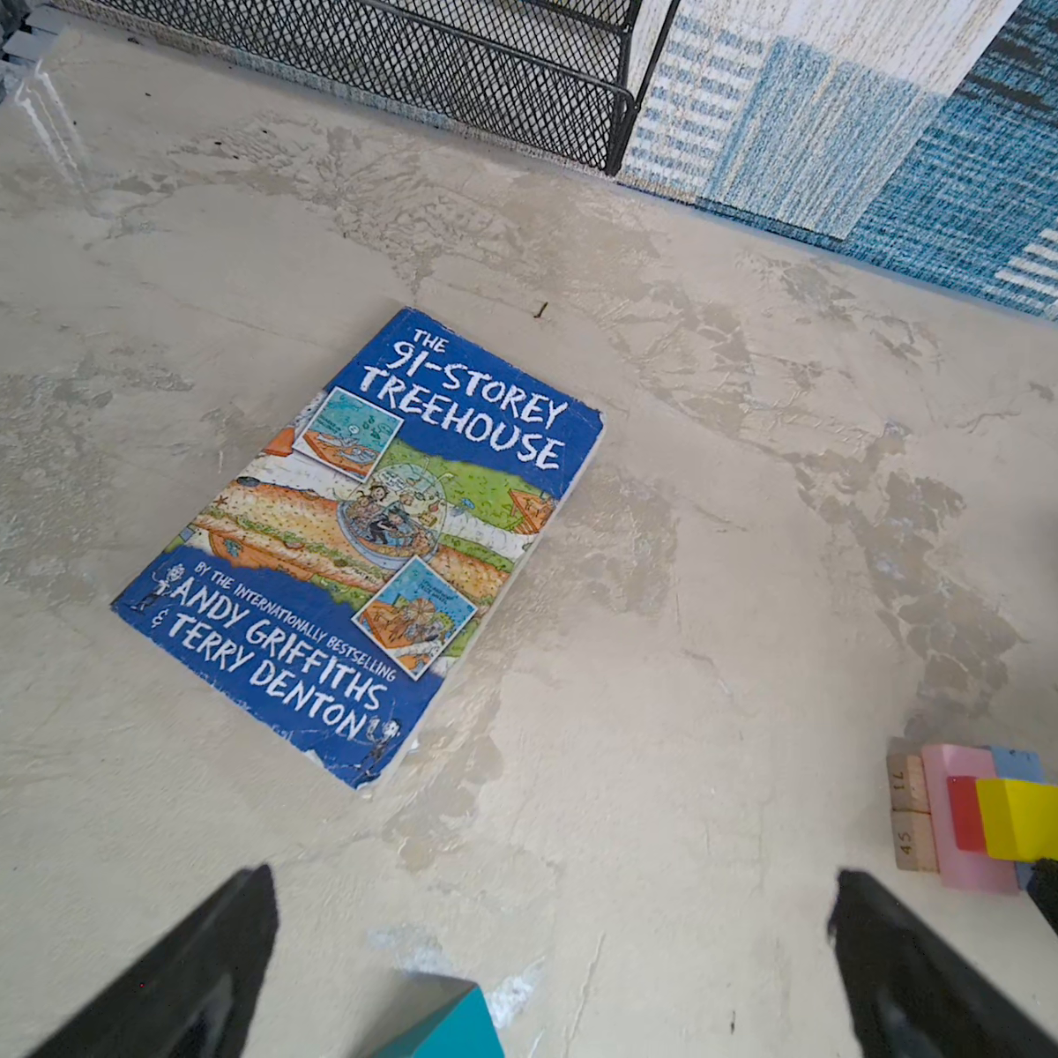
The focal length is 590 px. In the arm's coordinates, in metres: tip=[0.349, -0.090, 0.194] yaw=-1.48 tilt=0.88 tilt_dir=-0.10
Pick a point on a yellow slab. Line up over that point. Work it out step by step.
Yellow slab: pixel (1043, 821)
Where the gripper would land: (452, 805)
Gap right in the image ~ 0.247 m
Gap up in the image ~ -0.007 m
Image right, in the arm's axes = (cos(yaw), sin(yaw)) = (cos(-1.48), sin(-1.48)) = (0.091, -0.996)
Image up, in the arm's axes = (-sin(yaw), cos(yaw)) = (0.996, 0.091)
Move = gap right * image right + gap up * image up = 0.247 * (0.091, -0.996) + (-0.007) * (0.996, 0.091) = (0.016, -0.247) m
New position = tip + move = (0.349, -0.090) + (0.016, -0.247) = (0.365, -0.337) m
Length of the move = sqrt(0.016**2 + (-0.247)**2) = 0.248 m
Lined up already (within 0.02 m)? 0.248 >= 0.02, so no
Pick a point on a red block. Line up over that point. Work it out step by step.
Red block: pixel (961, 787)
Where the gripper would land: (452, 805)
Gap right in the image ~ 0.232 m
Gap up in the image ~ 0.005 m
Image right, in the arm's axes = (cos(yaw), sin(yaw)) = (cos(-1.48), sin(-1.48)) = (0.091, -0.996)
Image up, in the arm's axes = (-sin(yaw), cos(yaw)) = (0.996, 0.091)
Move = gap right * image right + gap up * image up = 0.232 * (0.091, -0.996) + 0.005 * (0.996, 0.091) = (0.026, -0.231) m
New position = tip + move = (0.349, -0.090) + (0.026, -0.231) = (0.375, -0.321) m
Length of the move = sqrt(0.026**2 + (-0.231)**2) = 0.232 m
Lined up already (within 0.02 m)? 0.232 >= 0.02, so no
